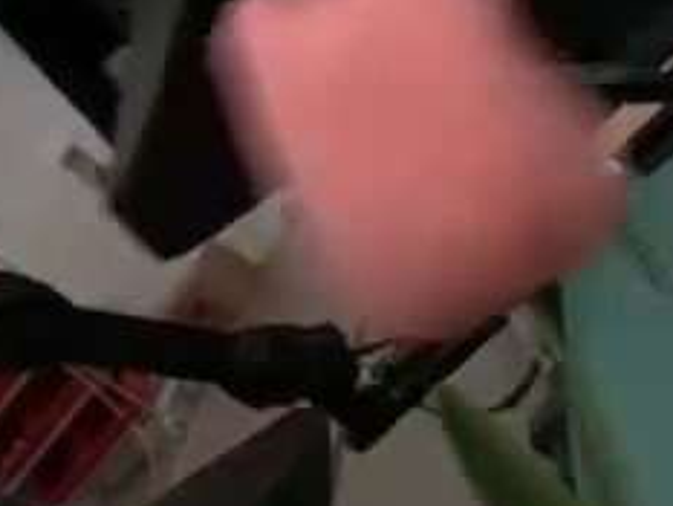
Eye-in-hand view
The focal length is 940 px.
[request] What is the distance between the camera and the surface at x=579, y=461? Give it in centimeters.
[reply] 61.0
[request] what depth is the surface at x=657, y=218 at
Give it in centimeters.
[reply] 70.8
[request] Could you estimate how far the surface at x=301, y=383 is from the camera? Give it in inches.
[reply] 36.0
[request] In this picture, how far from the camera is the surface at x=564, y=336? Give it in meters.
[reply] 0.724
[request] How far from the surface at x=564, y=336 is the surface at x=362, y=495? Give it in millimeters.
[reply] 2293
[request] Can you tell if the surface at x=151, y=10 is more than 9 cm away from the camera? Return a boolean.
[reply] true
